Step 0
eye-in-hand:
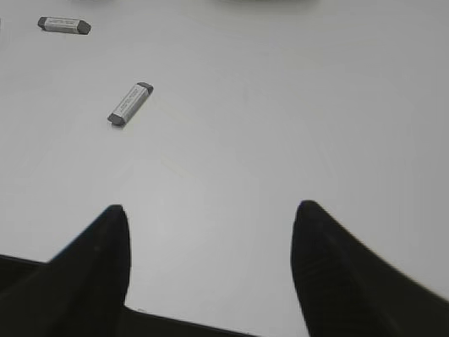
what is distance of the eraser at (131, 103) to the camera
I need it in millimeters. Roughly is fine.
442 mm
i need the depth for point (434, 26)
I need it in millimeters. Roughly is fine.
479 mm
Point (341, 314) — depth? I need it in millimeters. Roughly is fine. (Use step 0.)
86 mm
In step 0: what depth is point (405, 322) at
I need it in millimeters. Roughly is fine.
67 mm
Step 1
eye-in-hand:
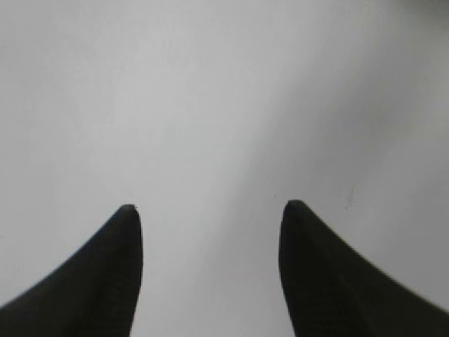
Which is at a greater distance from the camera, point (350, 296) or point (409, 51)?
point (409, 51)
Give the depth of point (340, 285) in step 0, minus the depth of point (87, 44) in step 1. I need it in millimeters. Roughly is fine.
-202 mm
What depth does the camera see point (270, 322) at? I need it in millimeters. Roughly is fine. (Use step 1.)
338 mm
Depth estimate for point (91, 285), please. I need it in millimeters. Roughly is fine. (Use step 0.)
88 mm
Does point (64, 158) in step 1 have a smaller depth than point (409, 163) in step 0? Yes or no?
yes
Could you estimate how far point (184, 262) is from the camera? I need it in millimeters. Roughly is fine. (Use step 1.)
328 mm
